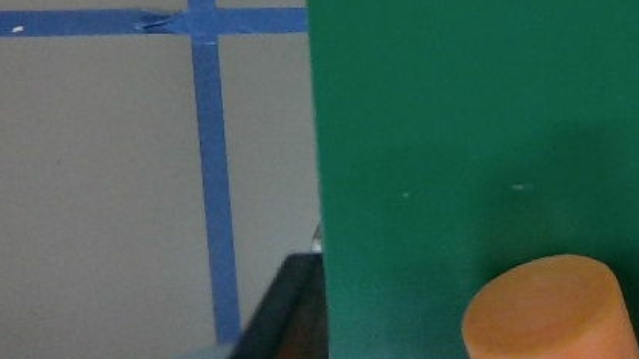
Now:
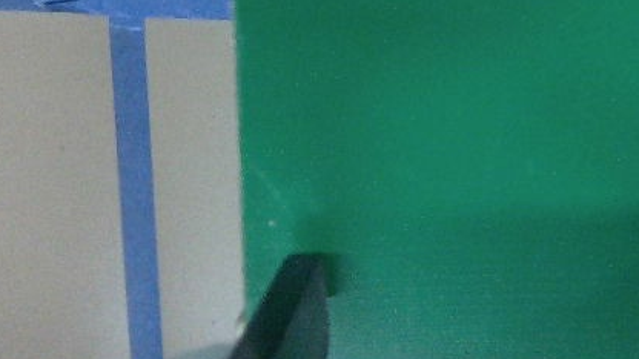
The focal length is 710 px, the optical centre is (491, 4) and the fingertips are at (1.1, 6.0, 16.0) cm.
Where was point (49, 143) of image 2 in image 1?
[143, 142]
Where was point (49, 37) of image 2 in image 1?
[145, 53]
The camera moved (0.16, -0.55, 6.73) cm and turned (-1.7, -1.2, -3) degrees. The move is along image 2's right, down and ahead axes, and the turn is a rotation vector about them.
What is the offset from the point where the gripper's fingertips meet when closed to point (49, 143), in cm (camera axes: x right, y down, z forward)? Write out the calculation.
Match in image 1: (143, 142)
Lens distortion: small
With the camera's turn undone = (143, 142) rotated by (1.7, 1.2, 3) degrees = (157, 101)
Disparity in x = 157 − 49 = 108 px
Pixels from centre = 157 − 491 = -334 px
Depth = (focal length × move right − pixels from centre × move ahead) ÷ disparity = (710 × 0.16 − (-334) × 6.73) ÷ 108 = (113.6 − (-2247.82)) ÷ 108 = 2361.42 ÷ 108 = 21.9 cm
Right of the camera = (x − centre x) × depth ÷ focal length = (49 − 491) × 21.9 ÷ 710 = -13.6 cm
Down from the camera = (y − centre y) × depth ÷ focal length = (143 − 4) × 21.9 ÷ 710 = 4.3 cm
From the fingertips = (right, down, depth) − fingertips = (-13.6, 4.3, 21.9) − (1.1, 6.0, 16.0) = (-14.7, -1.7, 5.9) cm
Between the fingers? no
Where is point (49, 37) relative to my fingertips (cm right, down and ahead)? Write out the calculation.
Match in image 1: (145, 53)
Lens distortion: small
With the camera's turn undone = (145, 53) rotated by (1.7, 1.2, 3) degrees = (162, 14)
Disparity in x = 162 − 49 = 113 px
Pixels from centre = 162 − 491 = -329 px
Depth = (focal length × move right − pixels from centre × move ahead) ÷ disparity = (710 × 0.16 − (-329) × 6.73) ÷ 113 = (113.6 − (-2214.17)) ÷ 113 = 2327.77 ÷ 113 = 20.6 cm
Right of the camera = (x − centre x) × depth ÷ focal length = (49 − 491) × 20.6 ÷ 710 = -12.8 cm
Down from the camera = (y − centre y) × depth ÷ focal length = (37 − 4) × 20.6 ÷ 710 = 1.0 cm
From the fingertips = (right, down, depth) − fingertips = (-12.8, 1.0, 20.6) − (1.1, 6.0, 16.0) = (-13.9, -5.0, 4.6) cm
Between the fingers? no
